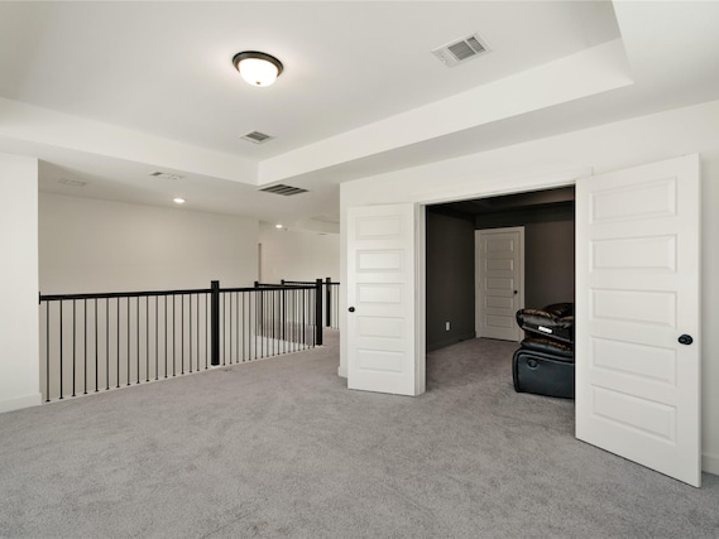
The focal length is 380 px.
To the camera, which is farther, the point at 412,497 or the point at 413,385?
the point at 413,385

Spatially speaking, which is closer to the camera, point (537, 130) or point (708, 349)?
point (708, 349)

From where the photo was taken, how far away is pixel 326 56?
2531mm

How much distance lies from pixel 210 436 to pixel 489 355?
4.18m

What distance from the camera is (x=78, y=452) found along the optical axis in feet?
9.17

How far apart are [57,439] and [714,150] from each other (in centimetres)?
516

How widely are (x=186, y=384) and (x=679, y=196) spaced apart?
16.0ft

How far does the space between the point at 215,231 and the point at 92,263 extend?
7.21ft

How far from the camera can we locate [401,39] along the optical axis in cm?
236

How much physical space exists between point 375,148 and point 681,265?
2527 millimetres

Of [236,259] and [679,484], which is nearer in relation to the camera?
[679,484]

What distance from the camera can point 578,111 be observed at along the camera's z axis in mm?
2651

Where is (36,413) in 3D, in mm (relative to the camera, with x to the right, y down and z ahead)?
(-2970, 1325, 3588)

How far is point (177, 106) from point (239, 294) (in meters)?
5.08

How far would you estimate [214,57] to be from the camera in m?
2.56

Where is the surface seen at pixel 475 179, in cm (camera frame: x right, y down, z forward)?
(111, -86, 360)

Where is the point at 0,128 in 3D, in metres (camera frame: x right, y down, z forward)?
(-2.95, -1.17, 3.23)

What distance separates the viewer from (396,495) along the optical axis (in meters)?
2.22

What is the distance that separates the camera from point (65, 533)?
194 cm

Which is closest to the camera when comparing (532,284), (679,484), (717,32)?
(717,32)

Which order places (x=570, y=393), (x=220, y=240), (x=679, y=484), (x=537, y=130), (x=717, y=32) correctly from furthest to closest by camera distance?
(x=220, y=240), (x=570, y=393), (x=537, y=130), (x=679, y=484), (x=717, y=32)

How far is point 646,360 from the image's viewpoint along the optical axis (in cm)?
249

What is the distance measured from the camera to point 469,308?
708 cm
